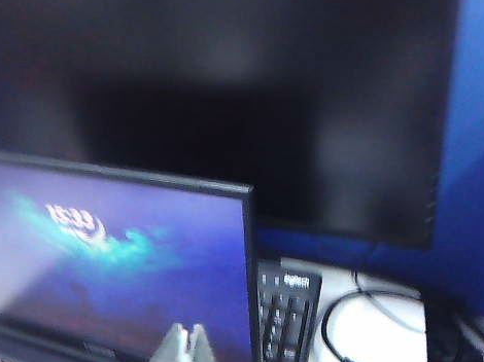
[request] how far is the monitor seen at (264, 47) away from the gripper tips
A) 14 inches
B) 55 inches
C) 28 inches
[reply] A)
